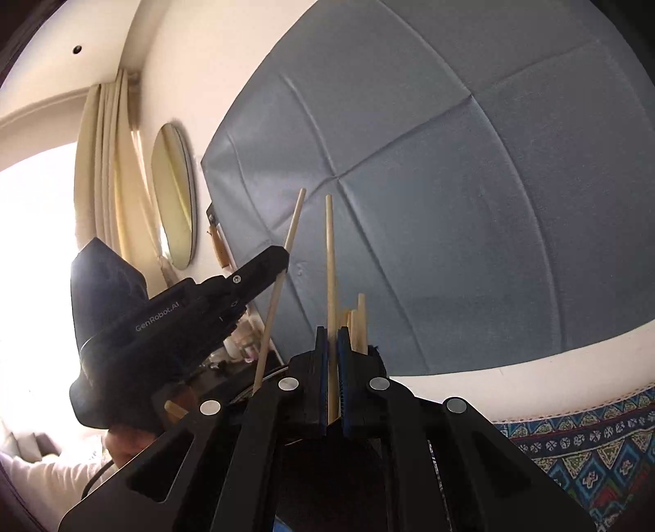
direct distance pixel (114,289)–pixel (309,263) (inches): 12
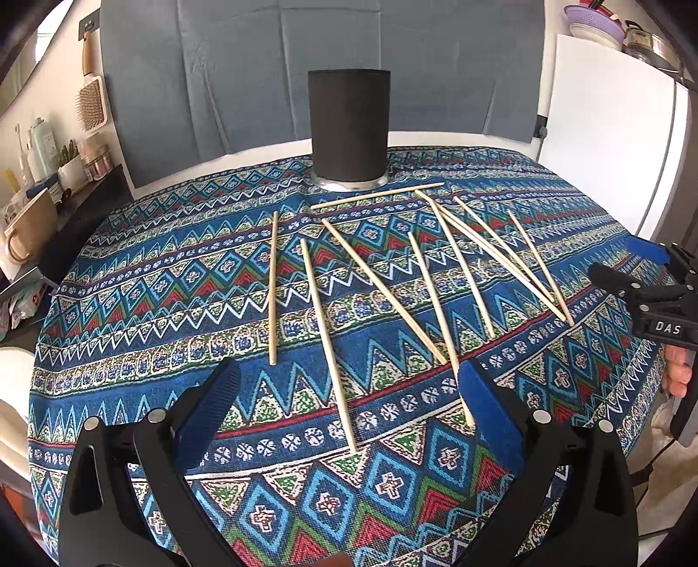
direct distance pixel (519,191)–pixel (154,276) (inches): 22
